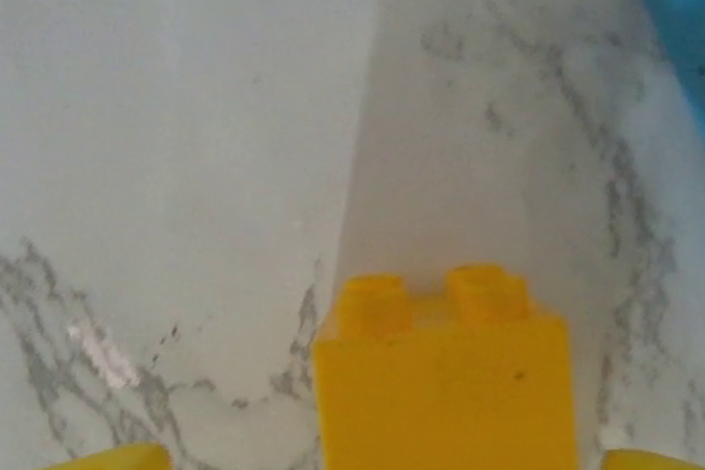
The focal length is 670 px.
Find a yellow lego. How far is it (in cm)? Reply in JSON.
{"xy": [450, 465], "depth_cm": 8.3}
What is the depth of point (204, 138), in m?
0.11
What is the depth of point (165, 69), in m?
0.11
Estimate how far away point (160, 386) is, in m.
0.12
